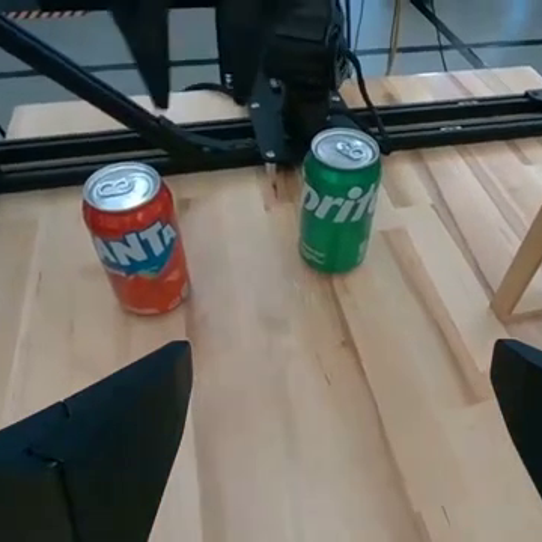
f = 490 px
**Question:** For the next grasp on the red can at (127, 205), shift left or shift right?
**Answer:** left

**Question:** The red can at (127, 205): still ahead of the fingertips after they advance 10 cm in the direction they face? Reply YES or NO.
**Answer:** YES

